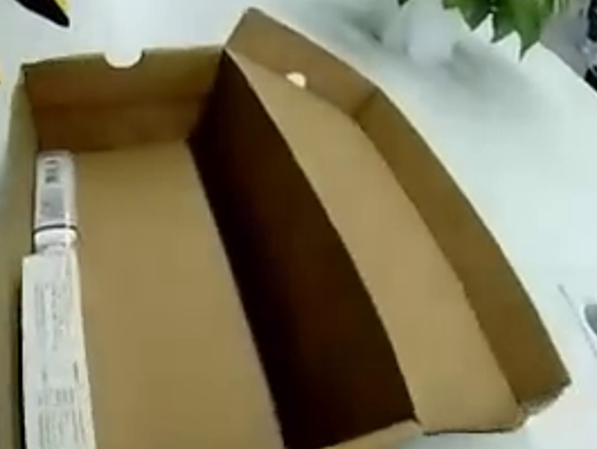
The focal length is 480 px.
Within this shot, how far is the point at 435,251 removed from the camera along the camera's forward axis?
342 millimetres

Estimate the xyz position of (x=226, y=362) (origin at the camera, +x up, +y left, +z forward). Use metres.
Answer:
(-0.077, 0.038, 0.257)

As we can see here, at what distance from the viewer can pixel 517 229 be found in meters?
0.422

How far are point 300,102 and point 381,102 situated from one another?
100 mm

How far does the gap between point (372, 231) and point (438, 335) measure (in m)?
0.067

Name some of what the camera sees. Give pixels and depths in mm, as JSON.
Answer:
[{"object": "small tube", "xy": [57, 199], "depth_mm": 274}, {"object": "brown cardboard shoe box", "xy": [185, 289], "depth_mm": 284}]

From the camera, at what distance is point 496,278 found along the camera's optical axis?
31.4 cm

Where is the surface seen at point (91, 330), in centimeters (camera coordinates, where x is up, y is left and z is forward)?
(-6.1, 11.6, 24.6)

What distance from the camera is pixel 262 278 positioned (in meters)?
0.290

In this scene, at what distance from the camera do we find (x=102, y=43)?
1.648ft

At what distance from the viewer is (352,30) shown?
2.202 ft

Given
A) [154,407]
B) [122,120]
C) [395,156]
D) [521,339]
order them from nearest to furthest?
[154,407], [521,339], [122,120], [395,156]

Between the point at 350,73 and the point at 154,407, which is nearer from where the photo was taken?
the point at 154,407

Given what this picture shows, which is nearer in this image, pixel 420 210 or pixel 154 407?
pixel 154 407

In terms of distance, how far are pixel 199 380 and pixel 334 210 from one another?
115 mm

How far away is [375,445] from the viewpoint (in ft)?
0.512

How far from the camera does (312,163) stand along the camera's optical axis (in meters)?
0.270

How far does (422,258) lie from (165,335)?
6.73 inches
